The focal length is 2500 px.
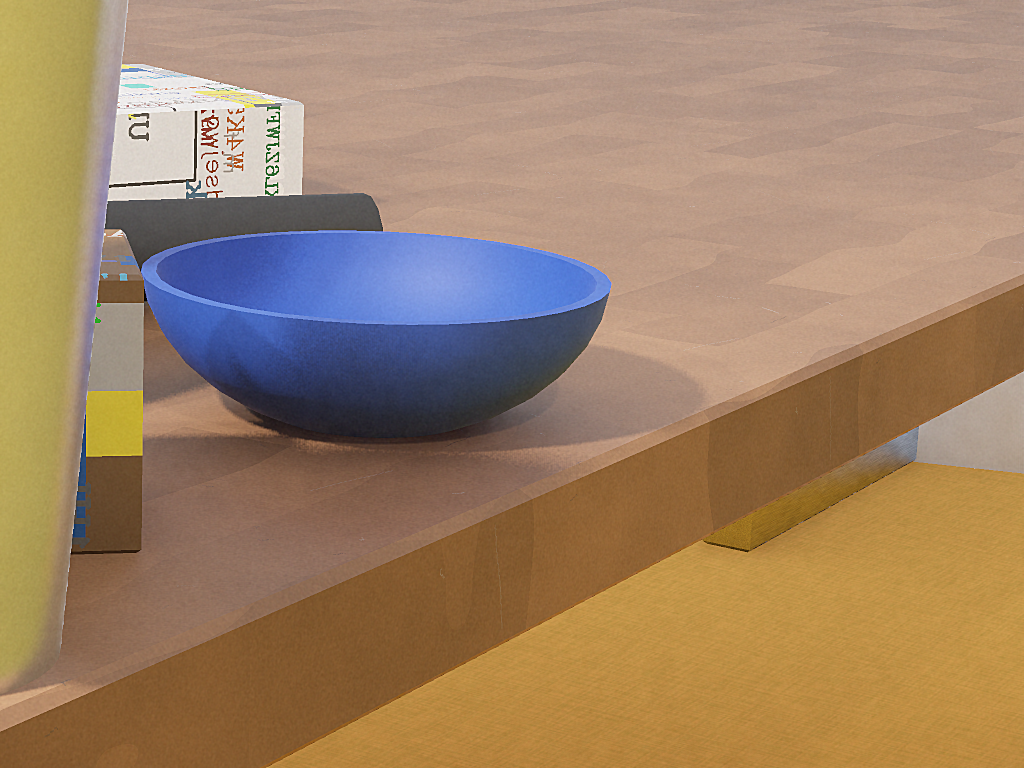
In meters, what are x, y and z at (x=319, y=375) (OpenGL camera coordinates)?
(-0.037, 0.002, -0.478)

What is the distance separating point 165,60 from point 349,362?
66.6cm

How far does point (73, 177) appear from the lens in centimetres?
34.3

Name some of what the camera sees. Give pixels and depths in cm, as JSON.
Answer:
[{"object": "bowl", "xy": [368, 356], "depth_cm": 47.4}]

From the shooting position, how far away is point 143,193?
693 millimetres

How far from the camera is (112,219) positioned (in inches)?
23.70

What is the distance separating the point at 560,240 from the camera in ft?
2.39

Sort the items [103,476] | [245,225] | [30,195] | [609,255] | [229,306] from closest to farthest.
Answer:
[30,195], [103,476], [229,306], [245,225], [609,255]

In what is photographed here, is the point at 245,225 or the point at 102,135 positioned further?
the point at 245,225

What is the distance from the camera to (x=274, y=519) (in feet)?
1.47

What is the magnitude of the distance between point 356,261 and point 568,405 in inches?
2.44

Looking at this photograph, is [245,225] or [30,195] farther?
[245,225]

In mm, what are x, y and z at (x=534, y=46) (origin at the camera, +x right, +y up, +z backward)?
(11, 168, -1240)

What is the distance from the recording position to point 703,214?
782 mm

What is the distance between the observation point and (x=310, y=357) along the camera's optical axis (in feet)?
1.56

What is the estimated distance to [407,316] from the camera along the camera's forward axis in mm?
558

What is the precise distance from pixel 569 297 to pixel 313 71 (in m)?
0.58

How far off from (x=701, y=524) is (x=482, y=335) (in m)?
0.09
